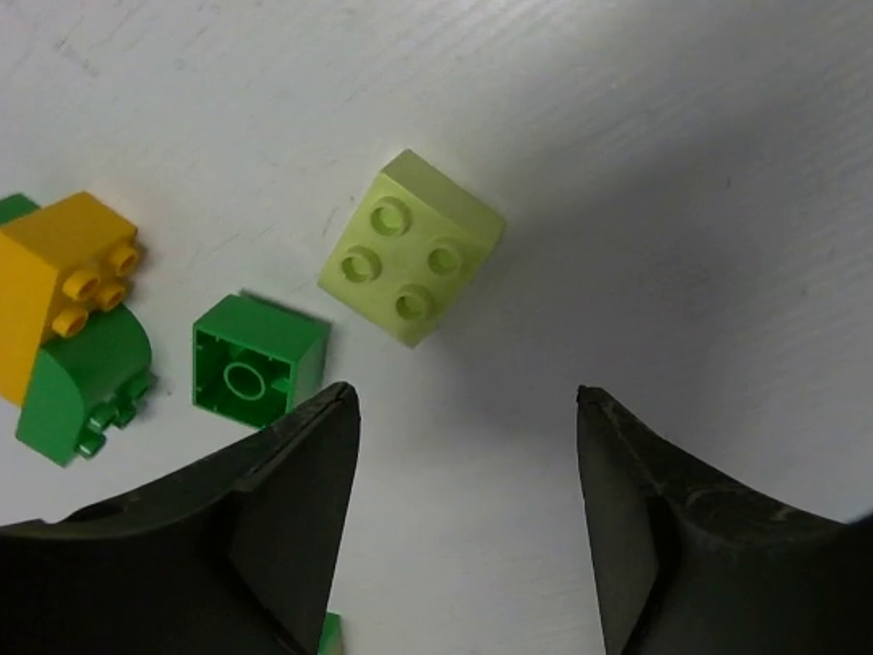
How much distance separates the camera from the yellow-green lego at (420, 237) (inches)? A rough figure will do. Leave out the unit.
Answer:
6
the yellow brick or the dark green lego at (261, 351) closer to fingers
Answer:
dark green lego
To center the gripper on the yellow-green lego at (420, 237), go left or right?
Answer:
left
